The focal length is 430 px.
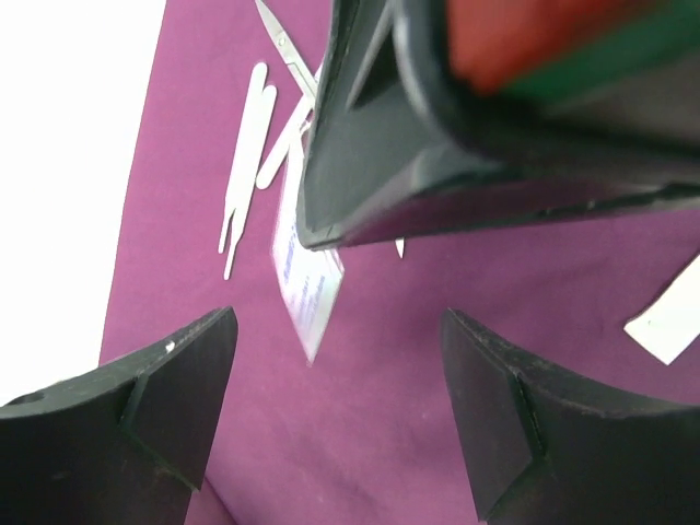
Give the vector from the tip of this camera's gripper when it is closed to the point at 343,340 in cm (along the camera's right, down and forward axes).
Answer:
(0.1, 2.2, 7.7)

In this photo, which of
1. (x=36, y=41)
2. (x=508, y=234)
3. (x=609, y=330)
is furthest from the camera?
(x=36, y=41)

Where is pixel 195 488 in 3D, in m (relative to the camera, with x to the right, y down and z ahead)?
(-0.042, 0.058, 0.113)

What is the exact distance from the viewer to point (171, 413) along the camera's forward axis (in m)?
0.098

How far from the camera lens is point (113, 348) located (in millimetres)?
289

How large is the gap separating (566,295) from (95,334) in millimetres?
298

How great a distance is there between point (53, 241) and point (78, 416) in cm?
33.2

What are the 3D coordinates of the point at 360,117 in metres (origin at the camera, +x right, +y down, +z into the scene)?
(0.001, -0.024, 0.069)

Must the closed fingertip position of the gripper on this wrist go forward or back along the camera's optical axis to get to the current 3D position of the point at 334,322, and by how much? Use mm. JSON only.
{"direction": "forward", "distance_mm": 81}

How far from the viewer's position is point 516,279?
7.77 inches

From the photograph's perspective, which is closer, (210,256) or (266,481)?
(266,481)

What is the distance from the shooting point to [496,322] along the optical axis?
199 millimetres

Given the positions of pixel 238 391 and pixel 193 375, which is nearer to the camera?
pixel 193 375

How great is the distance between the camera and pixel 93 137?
330 mm

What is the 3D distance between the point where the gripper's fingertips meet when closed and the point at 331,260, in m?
0.051

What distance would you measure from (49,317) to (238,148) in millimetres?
200

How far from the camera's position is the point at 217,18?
0.962 feet

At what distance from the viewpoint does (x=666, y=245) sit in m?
0.176

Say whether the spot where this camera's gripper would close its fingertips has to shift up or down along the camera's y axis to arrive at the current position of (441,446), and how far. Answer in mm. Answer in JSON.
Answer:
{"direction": "down", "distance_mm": 68}

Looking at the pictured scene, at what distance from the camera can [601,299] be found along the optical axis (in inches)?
7.20

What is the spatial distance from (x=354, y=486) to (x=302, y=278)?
0.474ft

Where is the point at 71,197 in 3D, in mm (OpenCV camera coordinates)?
(-219, -56, 330)

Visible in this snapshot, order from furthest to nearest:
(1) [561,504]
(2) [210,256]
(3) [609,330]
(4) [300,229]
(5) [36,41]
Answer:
(5) [36,41]
(2) [210,256]
(3) [609,330]
(4) [300,229]
(1) [561,504]

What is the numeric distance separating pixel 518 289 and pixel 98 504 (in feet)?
0.574

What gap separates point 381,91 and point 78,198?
0.342 meters

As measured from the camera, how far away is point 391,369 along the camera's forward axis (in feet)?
0.705

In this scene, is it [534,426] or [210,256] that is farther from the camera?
[210,256]
